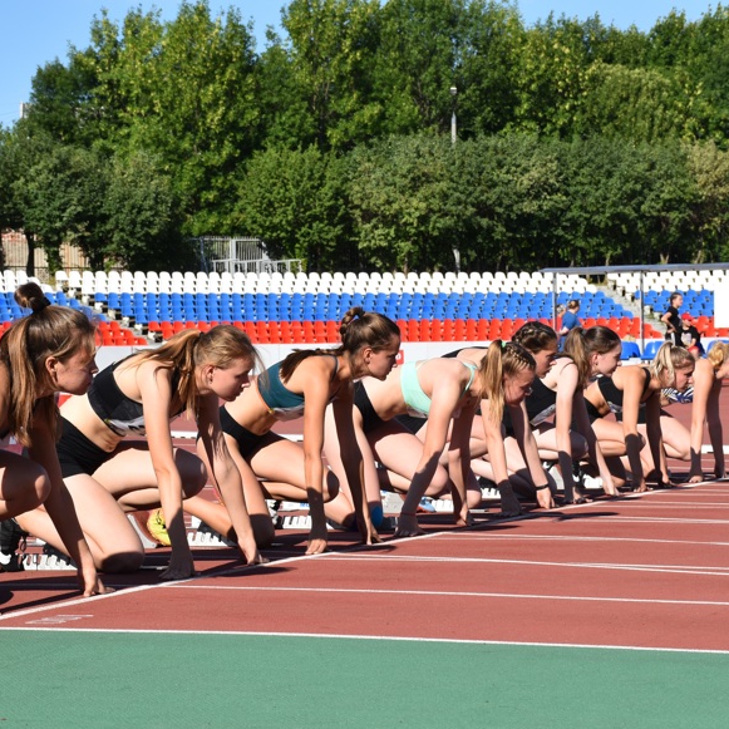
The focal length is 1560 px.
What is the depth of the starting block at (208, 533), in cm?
867.2
